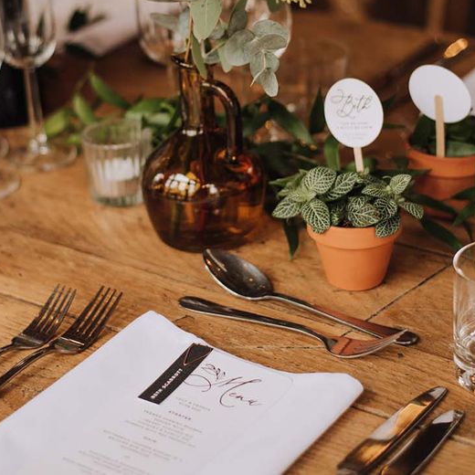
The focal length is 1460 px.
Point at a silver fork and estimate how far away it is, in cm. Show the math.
Pixel: (330, 343)
Endpoints: (178, 300), (395, 341)
Size in the image = sqrt((395 - 178)^2 + (341 - 300)^2) = 221 px
Actual size: about 15.3 cm
Depth = focal length * actual size / size in the image = 1460 * 15.3 / 221 = 101.1 cm
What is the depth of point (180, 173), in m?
1.124
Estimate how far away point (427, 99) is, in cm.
114.7
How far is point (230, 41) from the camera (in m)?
1.052
